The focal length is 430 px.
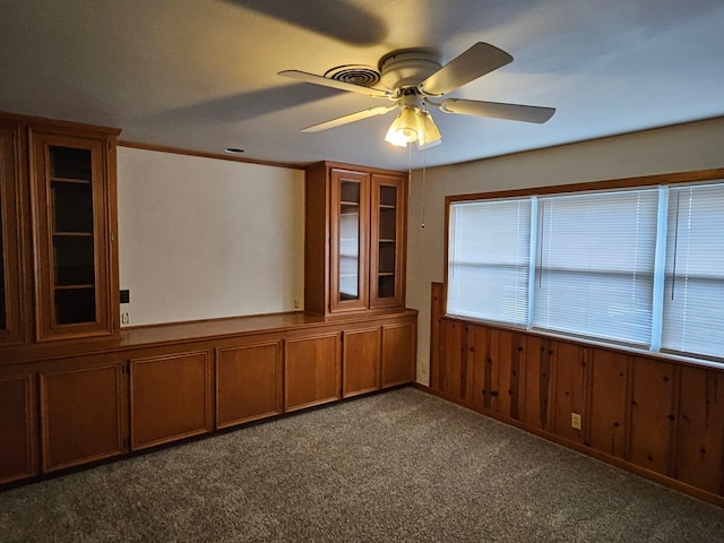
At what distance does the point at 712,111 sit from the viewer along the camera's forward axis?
8.19ft

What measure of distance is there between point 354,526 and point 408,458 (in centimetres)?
85

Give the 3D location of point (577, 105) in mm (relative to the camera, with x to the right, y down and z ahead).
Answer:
(1191, -916, 2385)

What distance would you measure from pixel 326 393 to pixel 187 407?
4.19ft

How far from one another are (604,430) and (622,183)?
1.80 metres

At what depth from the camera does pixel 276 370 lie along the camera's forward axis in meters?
3.76

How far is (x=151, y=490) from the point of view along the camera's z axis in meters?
2.71

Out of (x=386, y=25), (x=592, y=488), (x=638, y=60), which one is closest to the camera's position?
(x=386, y=25)

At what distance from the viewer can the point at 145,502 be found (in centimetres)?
259

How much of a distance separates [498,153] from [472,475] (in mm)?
2567

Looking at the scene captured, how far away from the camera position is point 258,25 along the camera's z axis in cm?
153

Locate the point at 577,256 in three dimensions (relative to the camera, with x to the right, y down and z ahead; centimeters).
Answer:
(168, -12, 335)

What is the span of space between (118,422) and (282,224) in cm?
221

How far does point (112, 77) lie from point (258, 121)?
87cm

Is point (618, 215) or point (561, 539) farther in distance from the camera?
point (618, 215)

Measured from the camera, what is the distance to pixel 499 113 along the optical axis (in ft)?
5.99

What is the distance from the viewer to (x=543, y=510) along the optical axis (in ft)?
8.37

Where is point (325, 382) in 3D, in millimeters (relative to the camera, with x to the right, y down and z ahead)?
(-348, 1054, 4082)

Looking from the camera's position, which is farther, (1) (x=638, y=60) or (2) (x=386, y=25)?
(1) (x=638, y=60)

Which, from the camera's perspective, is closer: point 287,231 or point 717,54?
point 717,54

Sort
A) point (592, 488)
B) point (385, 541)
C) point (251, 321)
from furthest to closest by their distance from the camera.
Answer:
point (251, 321) > point (592, 488) > point (385, 541)

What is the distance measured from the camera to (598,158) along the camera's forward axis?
125 inches

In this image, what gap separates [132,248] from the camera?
350 cm
